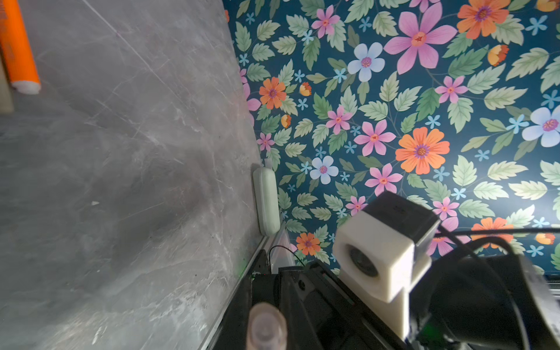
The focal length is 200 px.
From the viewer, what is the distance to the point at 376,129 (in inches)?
21.79

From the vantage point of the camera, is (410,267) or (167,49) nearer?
(410,267)

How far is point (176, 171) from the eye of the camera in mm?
295

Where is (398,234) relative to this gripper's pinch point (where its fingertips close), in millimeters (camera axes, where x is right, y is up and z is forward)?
(64, 25, 0)

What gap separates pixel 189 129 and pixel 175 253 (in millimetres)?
187

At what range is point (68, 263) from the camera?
0.557 ft

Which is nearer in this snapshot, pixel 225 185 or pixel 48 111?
pixel 48 111

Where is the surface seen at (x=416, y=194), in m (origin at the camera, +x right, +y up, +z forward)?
(0.425, -0.047, 0.563)

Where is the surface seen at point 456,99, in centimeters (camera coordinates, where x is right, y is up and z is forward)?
(46.2, 17.8, 47.9)

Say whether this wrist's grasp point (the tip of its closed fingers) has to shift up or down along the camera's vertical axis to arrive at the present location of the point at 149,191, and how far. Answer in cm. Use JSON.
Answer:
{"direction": "up", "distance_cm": 3.4}

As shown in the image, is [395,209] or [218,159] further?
[218,159]

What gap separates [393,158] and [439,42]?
0.270 metres

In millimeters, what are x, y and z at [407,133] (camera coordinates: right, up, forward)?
(377, 112, 531)

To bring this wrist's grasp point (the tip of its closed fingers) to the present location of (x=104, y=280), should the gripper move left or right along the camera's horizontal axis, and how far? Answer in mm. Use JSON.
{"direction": "left", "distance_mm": 160}

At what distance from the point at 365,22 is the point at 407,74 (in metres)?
0.162

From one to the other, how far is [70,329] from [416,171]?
0.711m

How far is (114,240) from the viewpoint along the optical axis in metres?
0.205

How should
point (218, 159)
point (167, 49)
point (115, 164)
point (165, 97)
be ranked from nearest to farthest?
point (115, 164) < point (165, 97) < point (167, 49) < point (218, 159)

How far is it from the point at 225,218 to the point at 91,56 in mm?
289

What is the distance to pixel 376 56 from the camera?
508 millimetres

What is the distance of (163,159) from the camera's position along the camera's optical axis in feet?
0.907

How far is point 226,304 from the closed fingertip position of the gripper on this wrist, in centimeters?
31.6

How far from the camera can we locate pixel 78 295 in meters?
0.172

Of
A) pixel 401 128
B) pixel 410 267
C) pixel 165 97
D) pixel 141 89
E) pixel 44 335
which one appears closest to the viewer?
pixel 410 267

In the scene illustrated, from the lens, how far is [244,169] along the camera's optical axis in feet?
1.631

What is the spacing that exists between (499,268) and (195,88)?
0.436 meters

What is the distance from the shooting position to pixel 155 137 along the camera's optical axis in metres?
0.271
